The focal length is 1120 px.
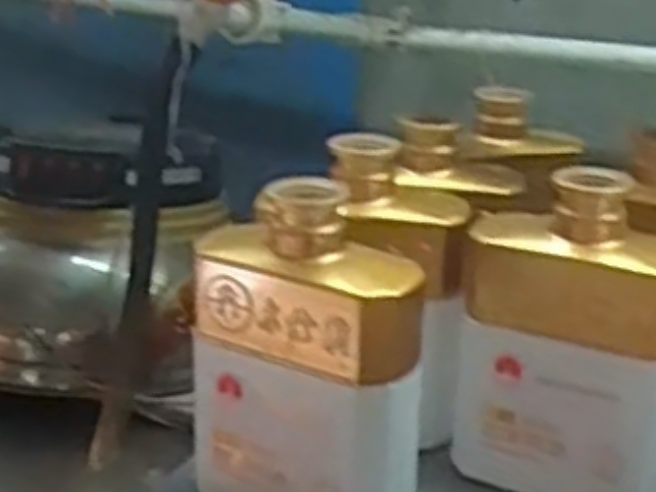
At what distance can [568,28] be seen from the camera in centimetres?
100.5

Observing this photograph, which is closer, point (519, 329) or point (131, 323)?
point (519, 329)

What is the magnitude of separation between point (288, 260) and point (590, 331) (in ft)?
0.506

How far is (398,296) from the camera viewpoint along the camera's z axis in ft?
1.624

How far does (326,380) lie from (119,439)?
0.978 feet

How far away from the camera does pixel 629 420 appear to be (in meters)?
0.551

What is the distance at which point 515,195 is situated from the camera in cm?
63.0

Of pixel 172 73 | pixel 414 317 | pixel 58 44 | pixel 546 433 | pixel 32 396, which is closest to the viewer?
pixel 414 317

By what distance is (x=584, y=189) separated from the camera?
0.535 metres

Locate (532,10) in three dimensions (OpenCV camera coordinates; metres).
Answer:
(0.185, -0.213, 1.007)

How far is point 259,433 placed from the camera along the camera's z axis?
542 millimetres

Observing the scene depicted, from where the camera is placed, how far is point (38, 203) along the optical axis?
0.887 meters

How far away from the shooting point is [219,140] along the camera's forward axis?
0.978m

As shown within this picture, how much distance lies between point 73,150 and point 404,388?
0.438 m

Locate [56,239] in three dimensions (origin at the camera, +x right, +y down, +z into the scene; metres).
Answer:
(-0.218, -0.006, 0.894)

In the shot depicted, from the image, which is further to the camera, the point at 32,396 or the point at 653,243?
the point at 32,396

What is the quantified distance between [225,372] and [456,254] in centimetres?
13.7

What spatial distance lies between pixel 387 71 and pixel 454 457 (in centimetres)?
58.5

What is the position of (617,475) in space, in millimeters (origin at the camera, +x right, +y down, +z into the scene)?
(143, 113, 556)

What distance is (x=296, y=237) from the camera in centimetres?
50.8

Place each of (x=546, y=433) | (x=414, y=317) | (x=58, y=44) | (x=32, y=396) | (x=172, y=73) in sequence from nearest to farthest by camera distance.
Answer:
(x=414, y=317)
(x=546, y=433)
(x=172, y=73)
(x=32, y=396)
(x=58, y=44)

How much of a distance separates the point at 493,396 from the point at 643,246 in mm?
108

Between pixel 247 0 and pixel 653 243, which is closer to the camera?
pixel 653 243
